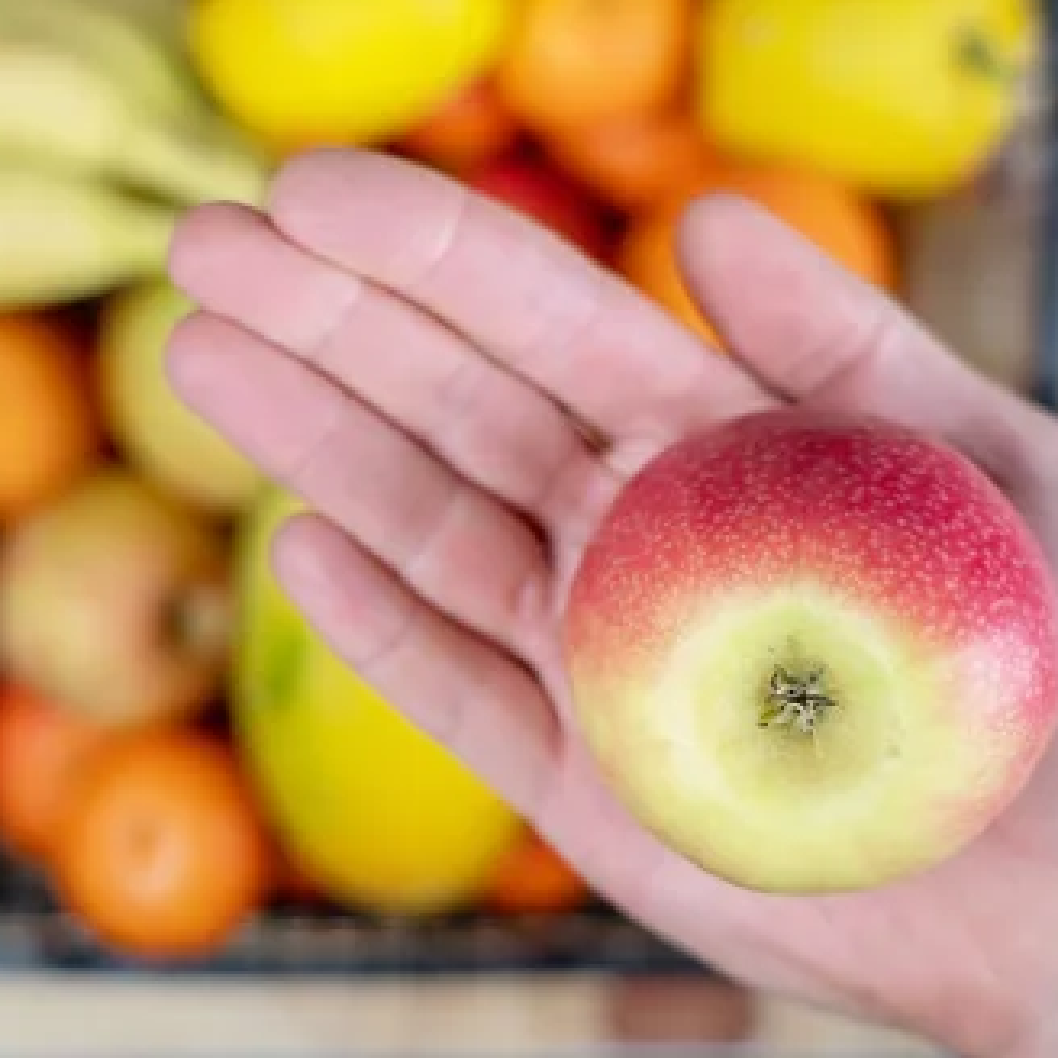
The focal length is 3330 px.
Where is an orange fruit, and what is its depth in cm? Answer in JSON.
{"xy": [778, 198], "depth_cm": 78.7}
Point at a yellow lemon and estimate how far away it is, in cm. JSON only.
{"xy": [349, 759], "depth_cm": 79.5}
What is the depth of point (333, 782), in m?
0.798
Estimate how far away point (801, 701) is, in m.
0.636
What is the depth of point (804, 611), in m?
0.639
